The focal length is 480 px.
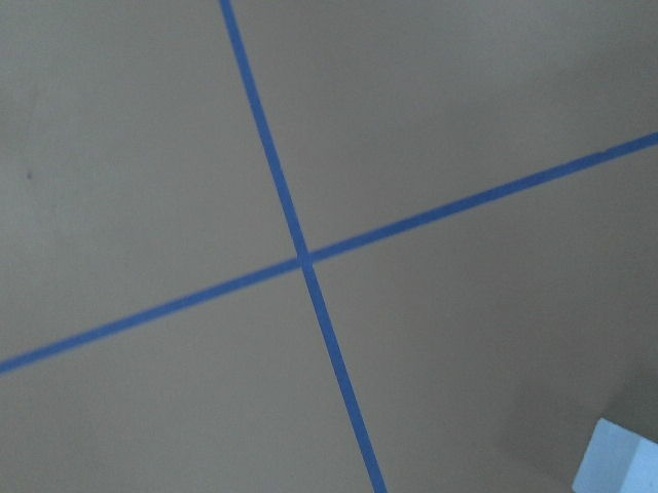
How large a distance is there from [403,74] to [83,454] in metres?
0.43

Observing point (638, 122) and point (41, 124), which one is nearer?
point (638, 122)

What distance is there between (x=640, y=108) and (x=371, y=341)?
30.0 cm

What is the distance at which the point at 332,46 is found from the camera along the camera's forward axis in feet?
1.39

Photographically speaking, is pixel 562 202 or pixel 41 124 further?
pixel 41 124

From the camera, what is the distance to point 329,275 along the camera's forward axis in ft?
1.33

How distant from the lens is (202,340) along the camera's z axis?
1.334 feet

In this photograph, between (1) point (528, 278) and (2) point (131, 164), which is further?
(2) point (131, 164)

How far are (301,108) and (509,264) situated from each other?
223 millimetres

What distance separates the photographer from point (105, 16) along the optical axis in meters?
0.44

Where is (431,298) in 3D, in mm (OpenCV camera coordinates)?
(85, 42, 398)

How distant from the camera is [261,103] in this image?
1.390 feet

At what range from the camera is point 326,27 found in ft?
1.40

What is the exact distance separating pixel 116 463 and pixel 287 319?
0.617ft

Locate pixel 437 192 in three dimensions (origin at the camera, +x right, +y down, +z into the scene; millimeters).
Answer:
(92, -48, 406)

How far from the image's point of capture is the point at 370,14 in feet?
1.39

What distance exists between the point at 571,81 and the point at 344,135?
19.8 centimetres

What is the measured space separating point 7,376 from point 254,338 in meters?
0.22

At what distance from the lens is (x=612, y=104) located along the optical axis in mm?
403

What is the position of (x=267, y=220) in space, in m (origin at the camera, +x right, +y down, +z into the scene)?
(-0.053, -0.025, 0.413)

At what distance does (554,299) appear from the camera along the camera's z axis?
0.39 metres
